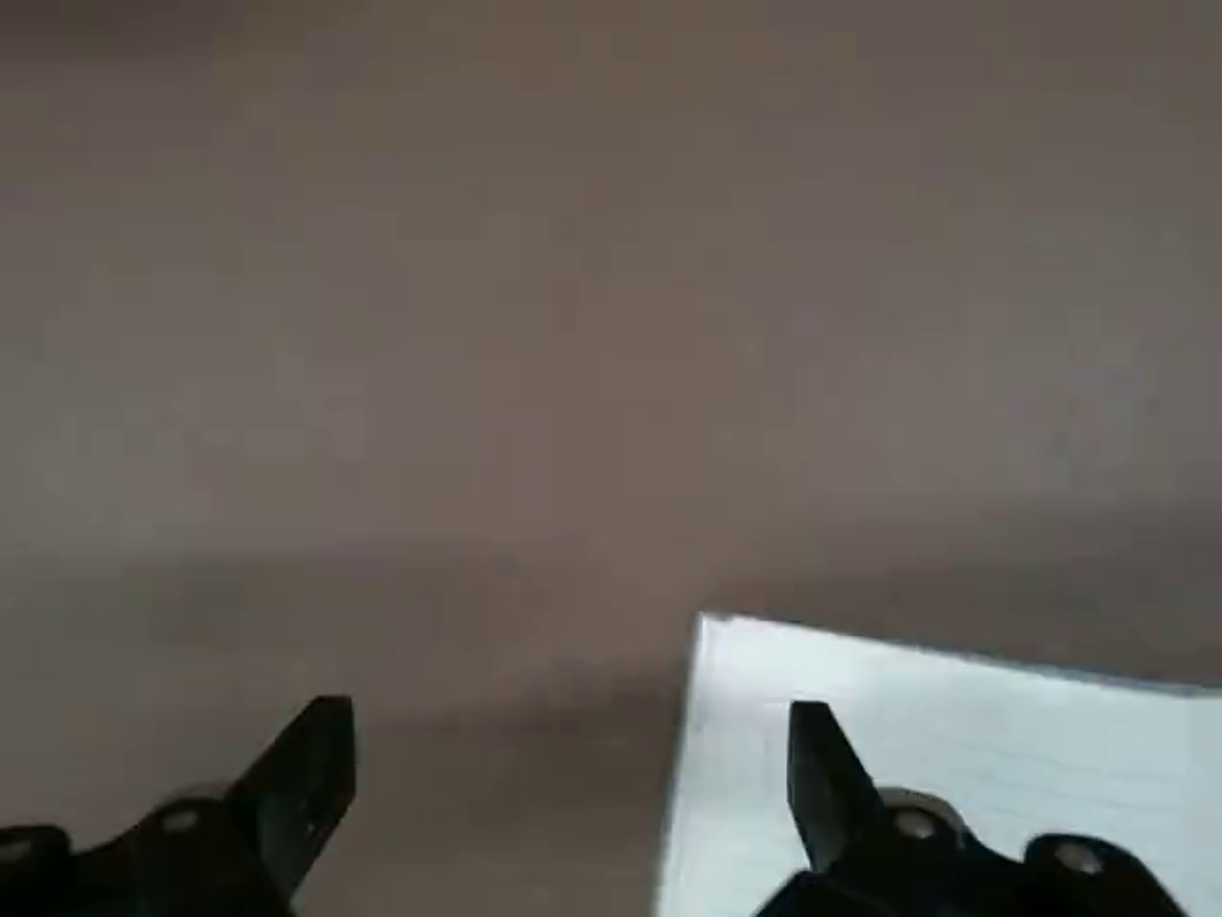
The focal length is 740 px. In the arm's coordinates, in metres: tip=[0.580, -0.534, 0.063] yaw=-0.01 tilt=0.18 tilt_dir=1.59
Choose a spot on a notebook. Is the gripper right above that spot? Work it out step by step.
Notebook: at (1037, 753)
Where the gripper would land: (592, 646)
Error right in the image ≈ 0.129 m
Error up in the image ≈ -0.029 m
Image right, in the arm's axes = (cos(yaw), sin(yaw)) = (cos(-0.01), sin(-0.01)) = (1.000, -0.010)
Image up, in the arm's axes = (-sin(yaw), cos(yaw)) = (0.010, 1.000)
Move = error right × image right + error up × image up = 0.129 × (1.000, -0.010) + (-0.029) × (0.010, 1.000) = (0.129, -0.030) m
Goal = tip + move = (0.580, -0.534) + (0.129, -0.030) = (0.709, -0.564) m
Length of the move = √(0.129² + (-0.030)²) = 0.132 m
Lined up (within 0.02 m)? 0.132 ≥ 0.02, so no
